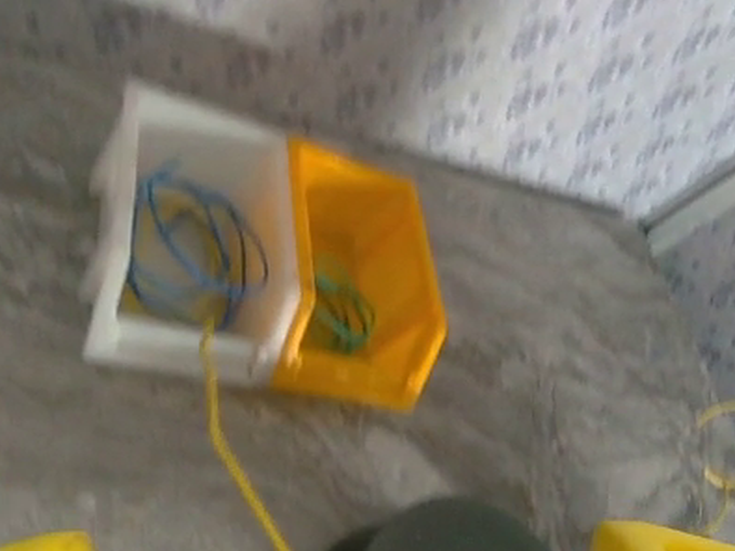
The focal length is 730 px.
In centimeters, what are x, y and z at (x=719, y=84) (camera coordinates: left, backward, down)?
(-38.3, -81.9, -20.8)

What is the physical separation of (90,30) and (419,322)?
0.34 metres

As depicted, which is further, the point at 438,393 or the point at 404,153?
the point at 404,153

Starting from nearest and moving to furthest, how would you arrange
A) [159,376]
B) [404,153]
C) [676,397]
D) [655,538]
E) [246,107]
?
[655,538], [159,376], [246,107], [404,153], [676,397]

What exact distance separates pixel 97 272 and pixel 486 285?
403mm

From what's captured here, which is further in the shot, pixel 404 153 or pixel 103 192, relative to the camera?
pixel 404 153

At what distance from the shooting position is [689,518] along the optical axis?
72.1 cm

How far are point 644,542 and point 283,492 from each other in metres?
0.42

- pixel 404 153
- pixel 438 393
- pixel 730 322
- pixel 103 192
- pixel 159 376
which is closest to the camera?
pixel 159 376

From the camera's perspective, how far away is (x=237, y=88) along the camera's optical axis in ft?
2.13

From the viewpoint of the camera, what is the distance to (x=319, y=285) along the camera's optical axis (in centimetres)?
55.4

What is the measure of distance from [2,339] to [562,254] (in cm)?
61.2

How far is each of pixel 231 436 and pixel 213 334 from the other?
0.238ft

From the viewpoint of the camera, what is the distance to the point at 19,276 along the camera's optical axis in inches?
17.51

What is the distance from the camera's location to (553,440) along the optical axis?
2.172 feet

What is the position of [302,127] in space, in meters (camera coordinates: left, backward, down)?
(0.063, -0.701, -0.142)

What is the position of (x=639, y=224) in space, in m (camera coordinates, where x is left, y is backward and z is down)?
(-0.379, -1.043, -0.071)

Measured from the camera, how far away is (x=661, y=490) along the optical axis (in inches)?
28.30

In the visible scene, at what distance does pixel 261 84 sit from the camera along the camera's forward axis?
2.144 ft

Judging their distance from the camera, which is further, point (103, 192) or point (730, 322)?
point (730, 322)

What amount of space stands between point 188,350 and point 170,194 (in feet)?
0.45

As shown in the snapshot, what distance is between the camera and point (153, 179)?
1.600 ft

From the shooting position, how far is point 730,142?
930 millimetres
